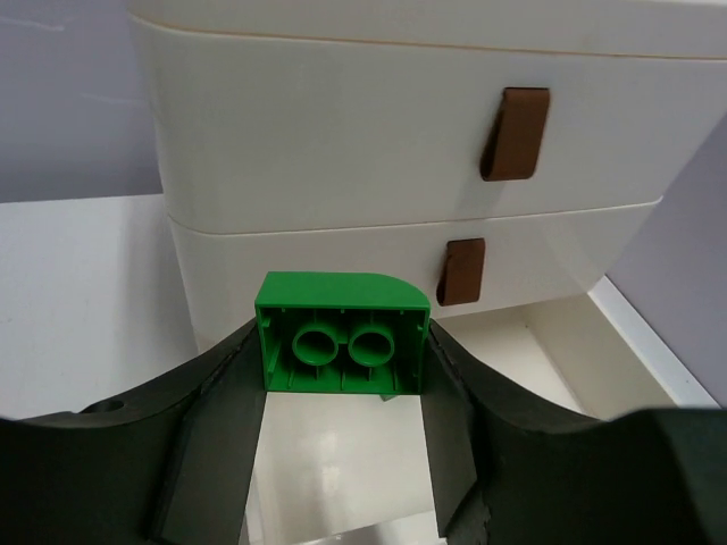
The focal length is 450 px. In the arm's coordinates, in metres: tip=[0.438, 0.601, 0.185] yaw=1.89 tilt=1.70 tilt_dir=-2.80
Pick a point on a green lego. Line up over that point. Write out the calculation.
Green lego: at (339, 332)
Where the gripper would land: (345, 328)
Offset right in the picture ≈ -0.003 m
Offset up in the picture ≈ -0.015 m
Picture right, in the arm's axes = (cos(yaw), sin(yaw)) = (cos(1.89), sin(1.89)) = (-0.314, 0.949)
Picture up, in the arm's axes = (-sin(yaw), cos(yaw)) = (-0.949, -0.314)
Move = offset right · picture right + offset up · picture up = -0.003 · (-0.314, 0.949) + (-0.015) · (-0.949, -0.314) = (0.015, 0.002) m
Target = tip + move = (0.438, 0.601) + (0.015, 0.002) = (0.453, 0.603) m
Distance to move = √(0.015² + 0.002²) = 0.015 m
Already lined up (within 0.02 m)? 0.015 < 0.02, so yes
